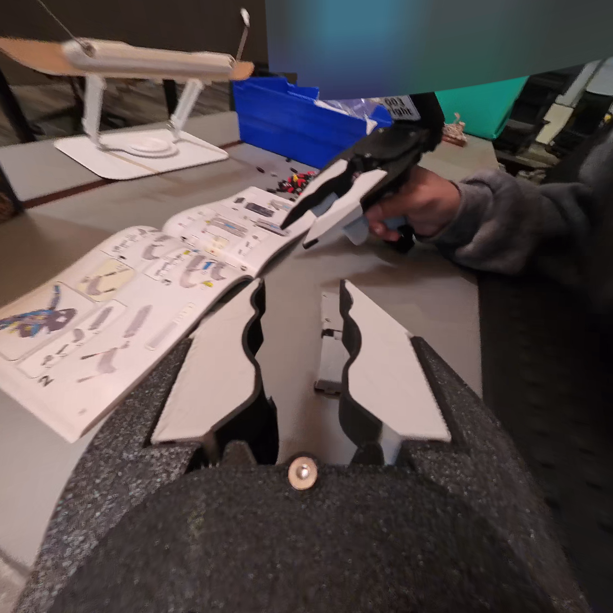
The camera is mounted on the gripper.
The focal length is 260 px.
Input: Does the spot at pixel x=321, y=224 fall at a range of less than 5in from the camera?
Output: no
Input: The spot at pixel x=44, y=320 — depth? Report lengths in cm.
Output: 19.4cm
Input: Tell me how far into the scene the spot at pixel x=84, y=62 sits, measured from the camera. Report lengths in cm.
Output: 26.4cm
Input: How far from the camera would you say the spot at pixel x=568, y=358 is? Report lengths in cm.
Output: 23.9cm
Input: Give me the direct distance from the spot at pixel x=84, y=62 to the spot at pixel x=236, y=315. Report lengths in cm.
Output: 36.2cm
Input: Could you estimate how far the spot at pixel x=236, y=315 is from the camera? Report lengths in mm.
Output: 103mm
